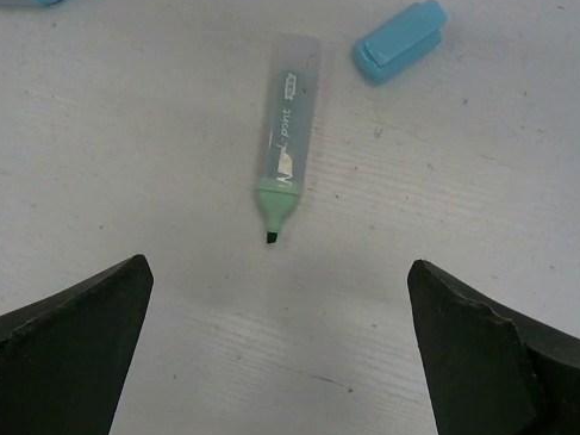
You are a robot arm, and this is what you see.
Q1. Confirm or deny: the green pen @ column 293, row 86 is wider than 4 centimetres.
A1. No

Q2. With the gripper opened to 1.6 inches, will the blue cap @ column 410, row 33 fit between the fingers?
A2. Yes

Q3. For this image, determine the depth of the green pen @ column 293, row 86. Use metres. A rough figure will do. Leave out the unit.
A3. 0.23

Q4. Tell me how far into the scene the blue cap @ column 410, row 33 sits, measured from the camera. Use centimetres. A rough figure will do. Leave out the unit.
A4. 22

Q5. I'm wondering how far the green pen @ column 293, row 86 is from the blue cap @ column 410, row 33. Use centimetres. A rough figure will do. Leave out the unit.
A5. 6

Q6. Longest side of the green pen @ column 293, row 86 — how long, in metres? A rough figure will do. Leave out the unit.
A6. 0.10

